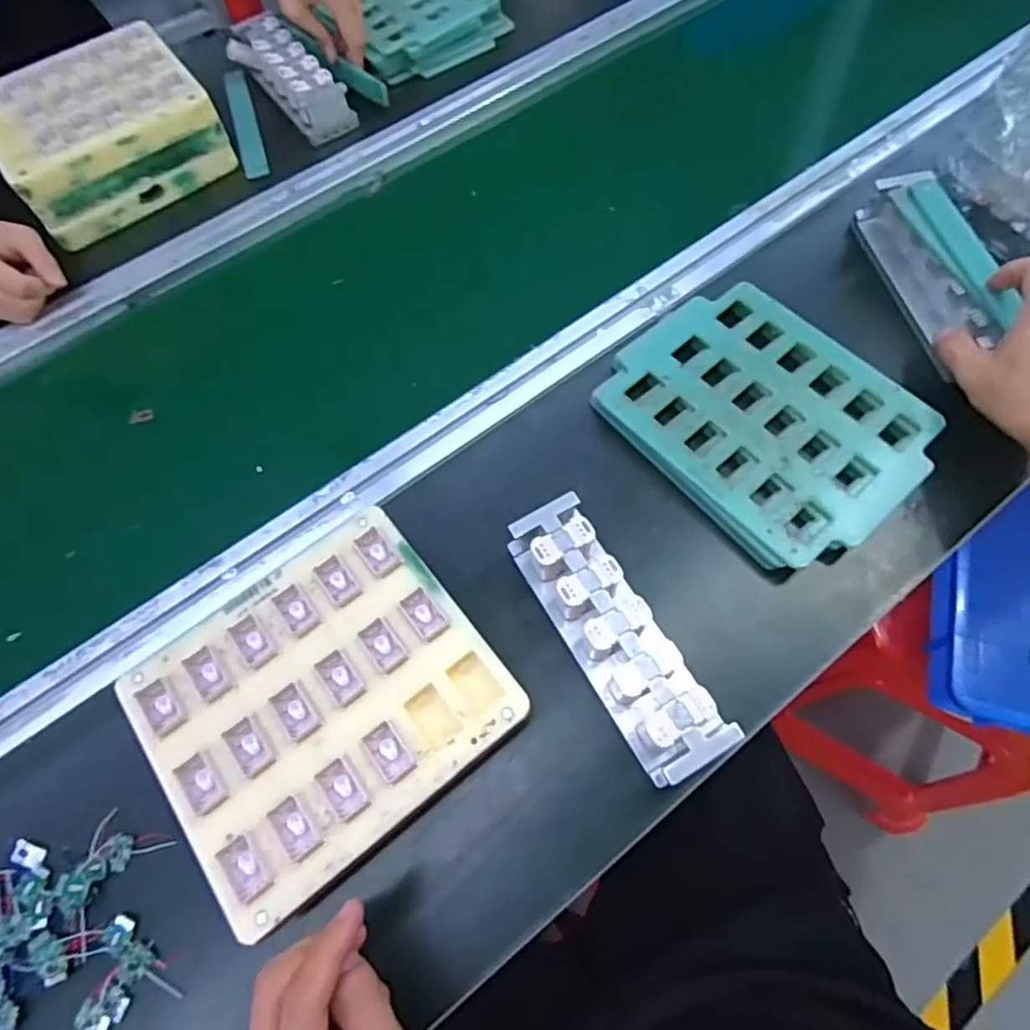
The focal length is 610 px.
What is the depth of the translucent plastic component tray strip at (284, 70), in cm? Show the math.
Opposite edges: (239, 23), (345, 135)
Real size: about 17.4 cm
Size in the image = sqrt((345 - 239)^2 + (135 - 23)^2) = 154 px
Distance = focal length * real size / size in the image = 610 * 17.4 / 154 = 68.9 cm
